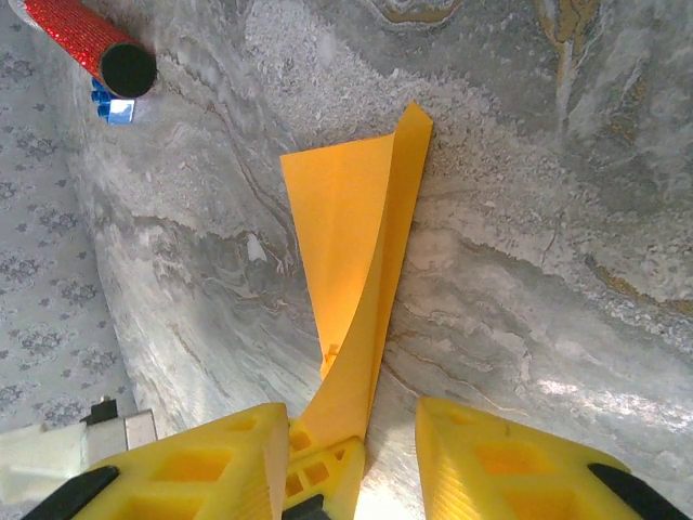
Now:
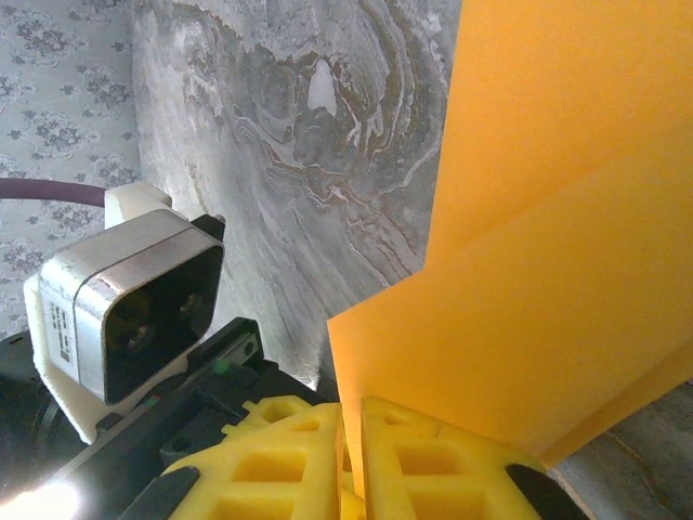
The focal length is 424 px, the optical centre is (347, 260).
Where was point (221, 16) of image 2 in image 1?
[177, 220]
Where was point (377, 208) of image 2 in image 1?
[304, 302]
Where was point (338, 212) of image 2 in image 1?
[285, 314]
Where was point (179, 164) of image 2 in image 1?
[160, 328]
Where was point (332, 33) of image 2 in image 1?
[252, 218]
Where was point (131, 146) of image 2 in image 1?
[107, 332]
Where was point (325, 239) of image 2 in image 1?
[283, 333]
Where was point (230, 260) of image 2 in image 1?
[223, 383]
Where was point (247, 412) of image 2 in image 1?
hidden
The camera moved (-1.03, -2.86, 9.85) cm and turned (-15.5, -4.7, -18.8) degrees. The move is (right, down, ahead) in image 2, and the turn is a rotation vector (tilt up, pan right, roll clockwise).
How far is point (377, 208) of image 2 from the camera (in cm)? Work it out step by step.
Same point in image 1: (304, 302)
Lens distortion: small
Without the rotation = (304, 302) rotated by (15.5, 4.7, 18.8) degrees = (346, 178)
Disparity in x = 346 - 377 = -31 px
Pixels from centre = 346 - 347 = -1 px
Depth = (focal length * move right - pixels from centre * move ahead) / disparity = (424 * (-1.03) - (-1) * 9.85) / (-31) = (-436.72 - (-9.85)) / (-31) = -426.87 / (-31) = 13.8 cm
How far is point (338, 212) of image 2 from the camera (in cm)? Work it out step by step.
Same point in image 1: (285, 314)
Lens distortion: small
Without the rotation = (285, 314) rotated by (15.5, 4.7, 18.8) degrees = (324, 183)
Disparity in y = 183 - 212 = -29 px
Pixels from centre = 183 - 260 = -77 px
Depth = (focal length * move down - pixels from centre * move ahead) / disparity = (424 * (-2.86) - (-77) * 9.85) / (-29) = (-1212.64 - (-758.45)) / (-29) = -454.19 / (-29) = 15.7 cm
